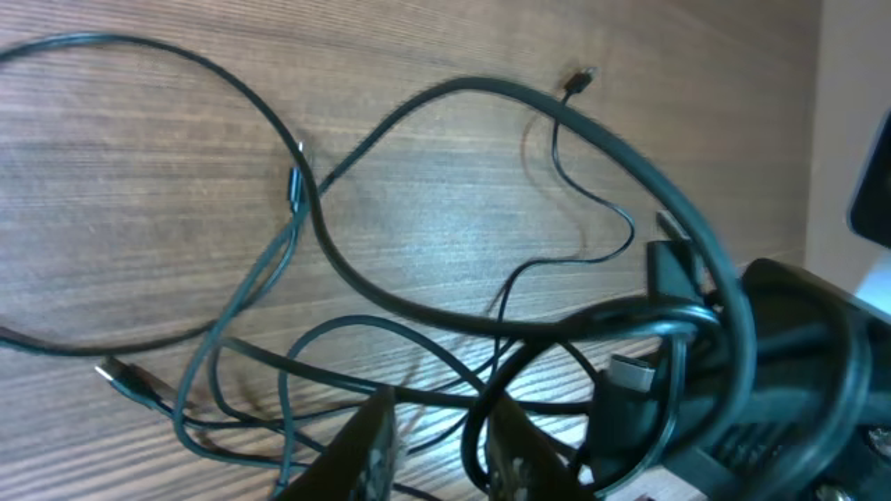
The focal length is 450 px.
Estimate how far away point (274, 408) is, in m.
0.235
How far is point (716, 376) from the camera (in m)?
0.105
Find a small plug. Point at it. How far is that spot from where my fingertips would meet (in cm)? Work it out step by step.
Where the fingertips would meet: at (441, 411), depth ≈ 9.5 cm
Small plug: at (125, 380), depth ≈ 19.4 cm
Ahead = object depth − fingertip depth = 19.4 − 9.5 = 9.9 cm
Right of the fingertips ≈ -13.8 cm
Down from the fingertips ≈ 2.2 cm
Total distance = √(ahead² + right² + down²) = √(9.9² + (-13.8)² + 2.2²) = 17.1 cm
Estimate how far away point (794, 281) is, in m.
0.142
